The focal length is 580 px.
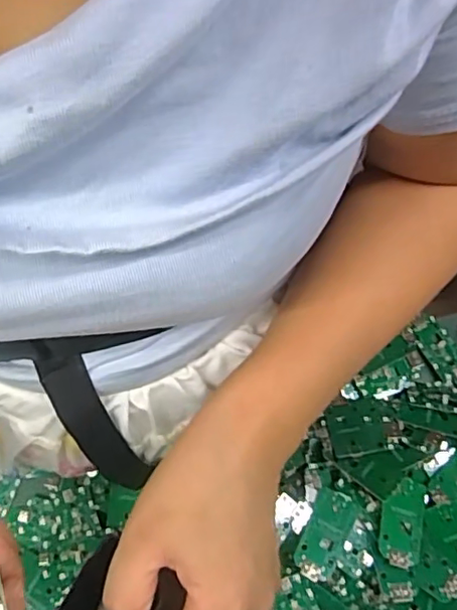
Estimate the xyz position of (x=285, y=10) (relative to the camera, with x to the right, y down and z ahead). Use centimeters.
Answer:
(1.5, -7.8, 14.9)

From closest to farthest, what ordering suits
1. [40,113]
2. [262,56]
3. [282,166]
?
[40,113], [262,56], [282,166]

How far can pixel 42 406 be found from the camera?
1.000 ft

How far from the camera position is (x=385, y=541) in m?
0.442

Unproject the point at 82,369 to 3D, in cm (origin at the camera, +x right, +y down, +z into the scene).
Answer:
(-7.5, 3.2, 29.2)

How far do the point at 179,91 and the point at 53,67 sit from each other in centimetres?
4.4

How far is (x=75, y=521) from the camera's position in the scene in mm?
471

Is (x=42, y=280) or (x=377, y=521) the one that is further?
(x=377, y=521)

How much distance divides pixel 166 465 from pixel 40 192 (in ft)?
0.441

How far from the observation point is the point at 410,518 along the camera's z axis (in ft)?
1.478

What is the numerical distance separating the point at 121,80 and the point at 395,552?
1.338 feet

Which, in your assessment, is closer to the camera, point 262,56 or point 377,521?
point 262,56

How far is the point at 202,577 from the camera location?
9.36 inches

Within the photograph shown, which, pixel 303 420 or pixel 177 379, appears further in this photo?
pixel 177 379

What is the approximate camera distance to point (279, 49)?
0.153 m

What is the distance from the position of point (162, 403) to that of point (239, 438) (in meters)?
0.079

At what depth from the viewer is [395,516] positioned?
450mm

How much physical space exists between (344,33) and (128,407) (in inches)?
8.74

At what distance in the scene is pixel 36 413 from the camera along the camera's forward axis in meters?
0.308

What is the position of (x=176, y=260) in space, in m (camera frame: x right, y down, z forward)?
(-0.018, -0.015, 0.193)

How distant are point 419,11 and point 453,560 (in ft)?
1.367

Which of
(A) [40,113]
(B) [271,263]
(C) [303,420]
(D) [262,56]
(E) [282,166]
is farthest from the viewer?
(C) [303,420]

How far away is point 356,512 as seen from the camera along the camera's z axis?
0.453 metres
